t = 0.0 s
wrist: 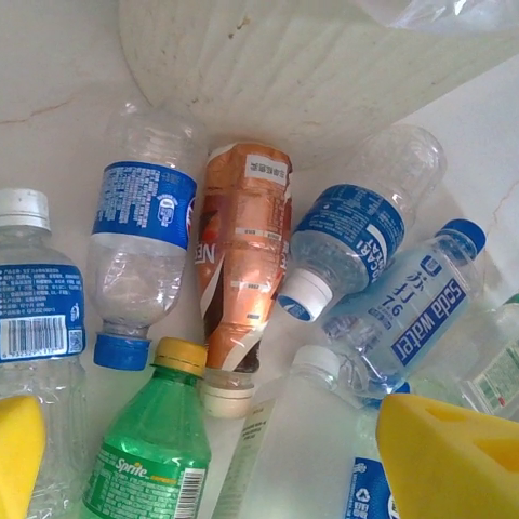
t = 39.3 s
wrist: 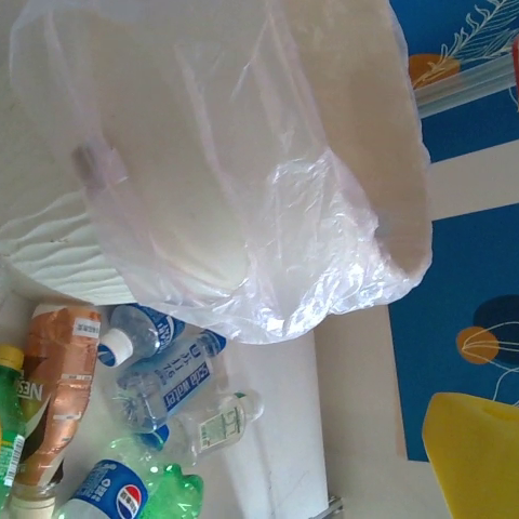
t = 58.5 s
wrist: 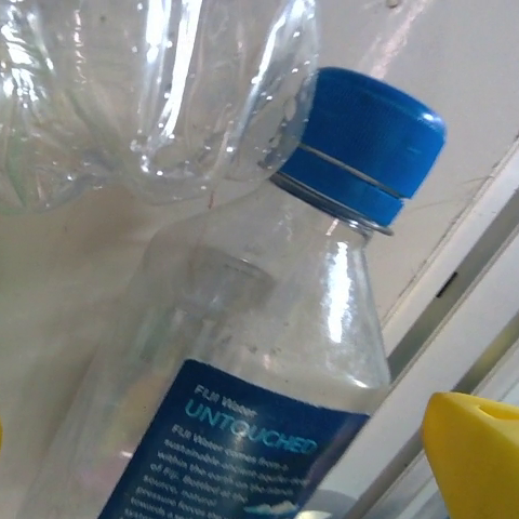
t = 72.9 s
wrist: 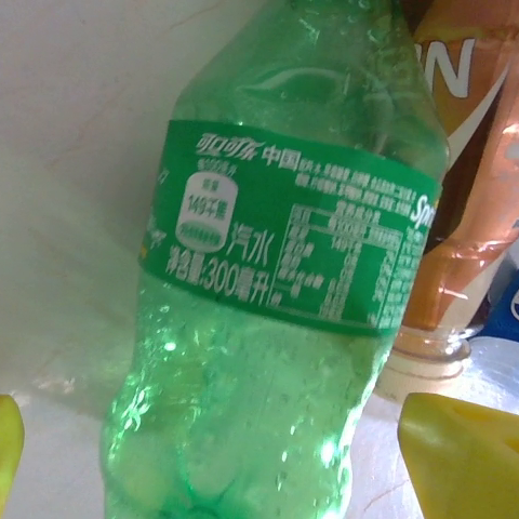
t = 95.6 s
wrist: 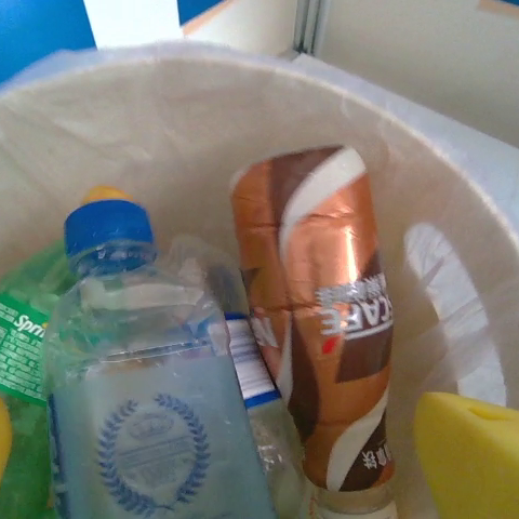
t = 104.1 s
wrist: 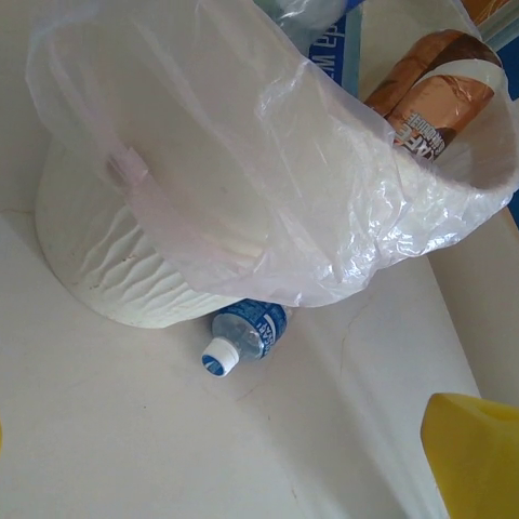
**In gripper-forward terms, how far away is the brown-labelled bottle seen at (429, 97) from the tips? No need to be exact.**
20cm

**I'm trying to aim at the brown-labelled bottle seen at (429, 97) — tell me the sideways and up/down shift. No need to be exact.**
right by 13cm, up by 5cm

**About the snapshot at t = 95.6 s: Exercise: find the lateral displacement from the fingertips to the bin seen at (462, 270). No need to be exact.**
right by 9cm

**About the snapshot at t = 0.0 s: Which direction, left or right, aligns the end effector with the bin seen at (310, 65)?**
right

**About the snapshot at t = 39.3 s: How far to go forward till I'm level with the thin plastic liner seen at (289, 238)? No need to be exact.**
8cm

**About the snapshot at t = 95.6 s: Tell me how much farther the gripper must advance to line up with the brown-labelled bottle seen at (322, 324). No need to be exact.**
6cm

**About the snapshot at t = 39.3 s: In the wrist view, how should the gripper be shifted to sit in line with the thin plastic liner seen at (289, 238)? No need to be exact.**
right by 3cm, up by 1cm

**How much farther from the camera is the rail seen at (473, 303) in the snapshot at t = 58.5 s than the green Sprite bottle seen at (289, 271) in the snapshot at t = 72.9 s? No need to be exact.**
6cm

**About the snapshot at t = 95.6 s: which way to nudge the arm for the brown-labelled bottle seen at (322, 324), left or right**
right

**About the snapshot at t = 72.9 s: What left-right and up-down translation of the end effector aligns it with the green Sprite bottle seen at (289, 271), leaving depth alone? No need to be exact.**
right by 1cm, up by 4cm

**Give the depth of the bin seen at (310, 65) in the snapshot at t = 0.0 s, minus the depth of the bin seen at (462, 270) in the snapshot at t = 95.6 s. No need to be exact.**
3cm

